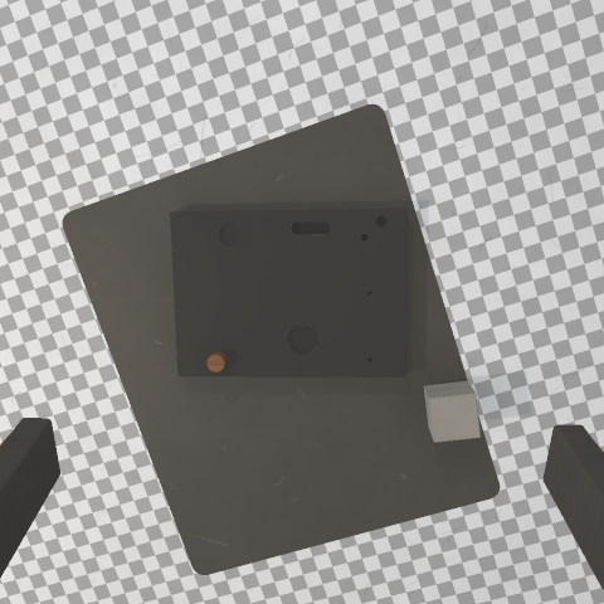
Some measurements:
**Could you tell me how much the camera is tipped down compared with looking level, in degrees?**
80

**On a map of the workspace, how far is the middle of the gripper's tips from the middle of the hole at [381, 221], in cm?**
5

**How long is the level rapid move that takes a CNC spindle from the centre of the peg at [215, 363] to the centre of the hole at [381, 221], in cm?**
16

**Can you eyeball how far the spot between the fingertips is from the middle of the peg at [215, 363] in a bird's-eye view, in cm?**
11

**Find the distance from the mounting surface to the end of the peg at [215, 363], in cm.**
1

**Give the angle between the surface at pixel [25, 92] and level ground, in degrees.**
0

